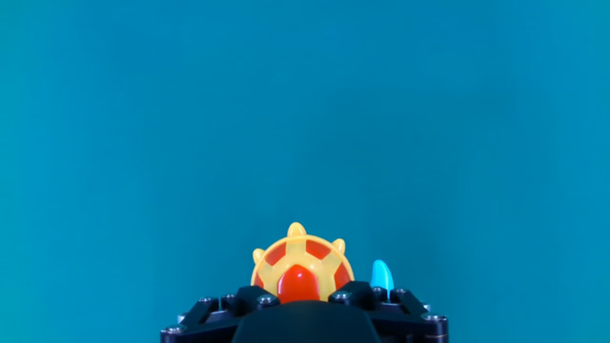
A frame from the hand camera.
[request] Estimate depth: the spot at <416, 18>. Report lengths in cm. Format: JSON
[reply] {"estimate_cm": 40.4}
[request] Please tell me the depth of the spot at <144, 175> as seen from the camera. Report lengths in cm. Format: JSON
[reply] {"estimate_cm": 40.6}
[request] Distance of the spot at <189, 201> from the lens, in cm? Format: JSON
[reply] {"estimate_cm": 39.9}
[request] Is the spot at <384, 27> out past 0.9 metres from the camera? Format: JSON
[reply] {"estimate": false}
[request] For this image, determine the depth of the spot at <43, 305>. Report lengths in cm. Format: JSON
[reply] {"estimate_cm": 39.7}
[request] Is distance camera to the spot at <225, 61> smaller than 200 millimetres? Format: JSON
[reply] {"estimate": false}
